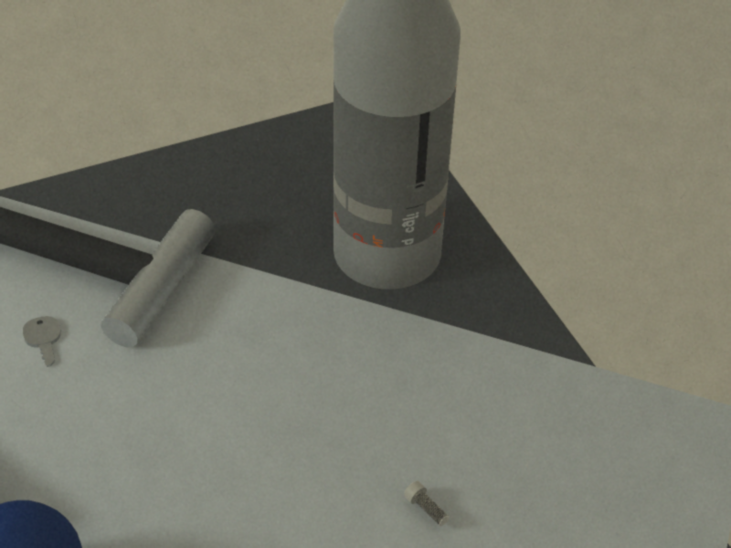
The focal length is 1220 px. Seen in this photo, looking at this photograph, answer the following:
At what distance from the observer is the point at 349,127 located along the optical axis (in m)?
0.75

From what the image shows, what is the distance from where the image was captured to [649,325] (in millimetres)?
2037

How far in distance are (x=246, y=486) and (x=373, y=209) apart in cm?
19.4

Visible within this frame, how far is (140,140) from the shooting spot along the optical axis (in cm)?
234.5

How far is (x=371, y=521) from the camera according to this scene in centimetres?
70.7

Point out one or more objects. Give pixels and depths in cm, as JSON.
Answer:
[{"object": "hammer", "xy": [117, 264], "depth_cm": 81.6}, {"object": "key", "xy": [42, 336], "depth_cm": 79.6}]

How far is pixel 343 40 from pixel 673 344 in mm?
1419

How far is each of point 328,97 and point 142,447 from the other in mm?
1770

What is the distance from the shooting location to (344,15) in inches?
28.08

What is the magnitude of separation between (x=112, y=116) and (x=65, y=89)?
0.14 m

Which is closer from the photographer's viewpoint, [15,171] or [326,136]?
[326,136]

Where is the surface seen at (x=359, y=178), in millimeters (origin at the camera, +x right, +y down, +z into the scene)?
(-4, -60, 772)

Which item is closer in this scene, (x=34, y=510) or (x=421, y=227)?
(x=34, y=510)

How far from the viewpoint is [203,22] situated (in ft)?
8.60

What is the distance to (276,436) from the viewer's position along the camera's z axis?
747mm

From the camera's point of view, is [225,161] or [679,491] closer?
[679,491]

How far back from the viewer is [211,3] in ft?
8.77

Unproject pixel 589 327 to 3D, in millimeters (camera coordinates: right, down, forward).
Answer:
(373, 89, 2032)
